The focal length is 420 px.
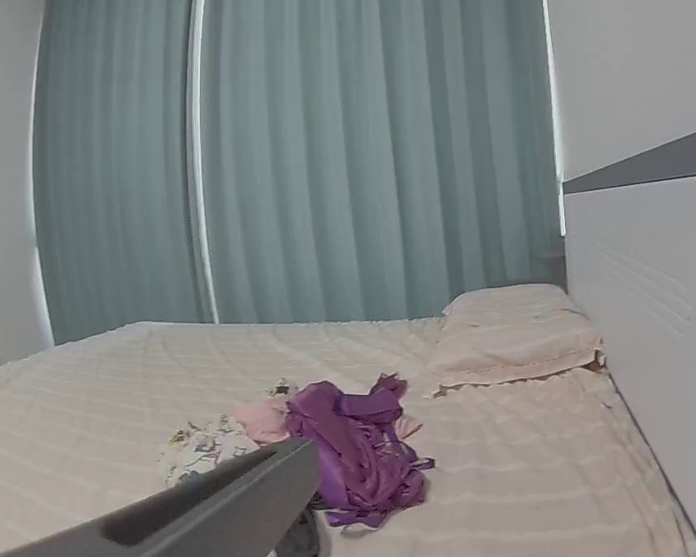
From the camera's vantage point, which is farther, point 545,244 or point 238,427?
point 545,244

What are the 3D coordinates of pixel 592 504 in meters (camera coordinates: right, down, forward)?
(0.295, 0.311, 0.463)

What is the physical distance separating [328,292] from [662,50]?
183.3 cm

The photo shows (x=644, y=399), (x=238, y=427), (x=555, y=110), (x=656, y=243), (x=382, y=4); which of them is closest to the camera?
(x=656, y=243)

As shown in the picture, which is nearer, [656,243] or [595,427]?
[656,243]

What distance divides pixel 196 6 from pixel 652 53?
2.456 metres

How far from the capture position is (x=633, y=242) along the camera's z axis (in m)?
0.531

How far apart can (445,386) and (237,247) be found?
158.8 centimetres

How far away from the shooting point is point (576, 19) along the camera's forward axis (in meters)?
0.858

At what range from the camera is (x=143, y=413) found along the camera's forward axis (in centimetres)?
104.3

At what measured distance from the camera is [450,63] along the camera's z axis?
1706mm

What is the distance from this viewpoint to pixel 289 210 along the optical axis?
2.100 meters

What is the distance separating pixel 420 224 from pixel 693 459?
1612mm

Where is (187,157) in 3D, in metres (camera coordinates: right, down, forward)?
(-0.872, -0.608, 2.260)

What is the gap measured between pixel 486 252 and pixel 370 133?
0.761 m

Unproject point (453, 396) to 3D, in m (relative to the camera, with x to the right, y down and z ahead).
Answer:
(0.214, 0.255, 0.886)

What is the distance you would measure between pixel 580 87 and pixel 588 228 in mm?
388

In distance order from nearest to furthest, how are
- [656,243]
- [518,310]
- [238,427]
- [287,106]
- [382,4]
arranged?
[656,243]
[238,427]
[518,310]
[382,4]
[287,106]

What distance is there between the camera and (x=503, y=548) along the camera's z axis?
44.7 cm

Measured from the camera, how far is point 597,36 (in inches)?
26.32

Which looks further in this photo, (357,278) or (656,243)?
(357,278)

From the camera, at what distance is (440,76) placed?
173.3 cm

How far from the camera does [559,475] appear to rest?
0.548 metres
